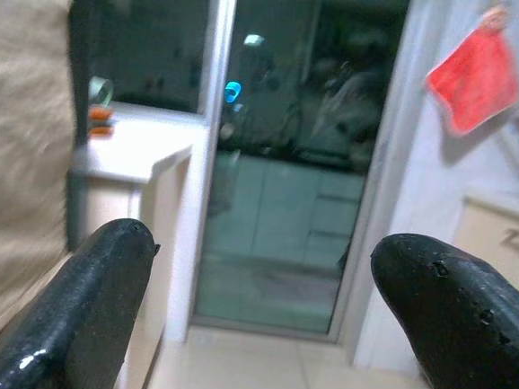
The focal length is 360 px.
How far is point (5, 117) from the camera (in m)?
0.333
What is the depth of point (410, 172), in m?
1.032
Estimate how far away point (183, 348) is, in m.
1.234
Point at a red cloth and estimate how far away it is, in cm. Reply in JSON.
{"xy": [475, 77], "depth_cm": 91.5}
